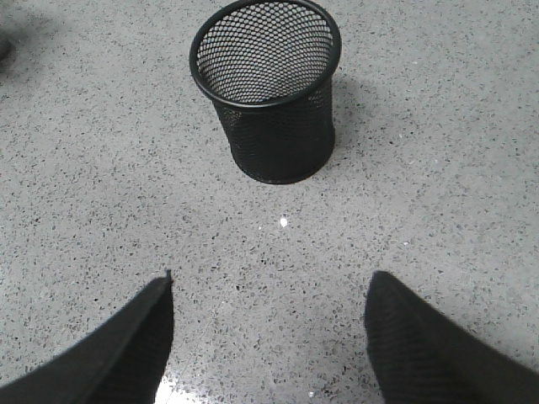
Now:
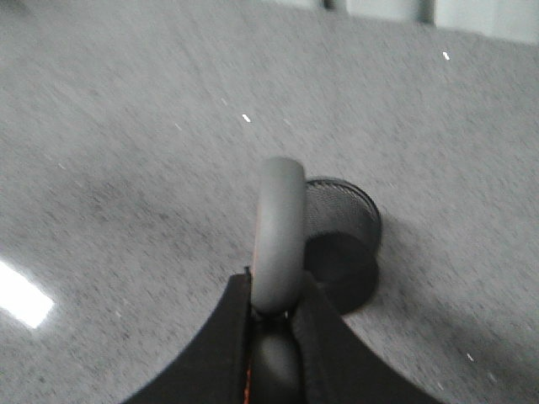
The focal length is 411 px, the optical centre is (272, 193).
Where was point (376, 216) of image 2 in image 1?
[333, 33]
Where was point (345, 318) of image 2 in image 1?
[299, 186]
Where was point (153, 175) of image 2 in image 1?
[66, 50]
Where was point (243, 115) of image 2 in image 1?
out of view
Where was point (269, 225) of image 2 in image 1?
moved
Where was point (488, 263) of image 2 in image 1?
[453, 116]
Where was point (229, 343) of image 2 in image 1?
on the gripper
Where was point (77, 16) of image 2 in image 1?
out of view
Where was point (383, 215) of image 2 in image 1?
[339, 77]
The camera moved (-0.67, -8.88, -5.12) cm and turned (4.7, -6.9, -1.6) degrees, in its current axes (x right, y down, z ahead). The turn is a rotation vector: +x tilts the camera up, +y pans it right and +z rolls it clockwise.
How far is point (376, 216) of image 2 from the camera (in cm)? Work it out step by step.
Same point in image 1: (333, 33)
Lens distortion: small
With the camera's turn undone = (333, 33) rotated by (-4.7, 6.9, 1.6) degrees = (386, 70)
Disparity in y = 70 − 216 = -146 px
Pixels from centre = 70 − 193 = -123 px
Depth = (focal length × move down − pixels from centre × move ahead) ÷ disparity = (411 × (-8.88) − (-123) × (-5.12)) ÷ (-146) = (-3649.68 − 629.76) ÷ (-146) = -4279.44 ÷ (-146) = 29.3 cm
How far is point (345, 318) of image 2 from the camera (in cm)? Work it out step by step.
Same point in image 1: (299, 186)
Lens distortion: small
With the camera's turn undone = (299, 186) rotated by (-4.7, 6.9, 1.6) degrees = (349, 221)
Disparity in y = 221 − 318 = -97 px
Pixels from centre = 221 − 193 = 28 px
Depth = (focal length × move down − pixels from centre × move ahead) ÷ disparity = (411 × (-8.88) − 28 × (-5.12)) ÷ (-97) = (-3649.68 − (-143.36)) ÷ (-97) = -3506.32 ÷ (-97) = 36.1 cm
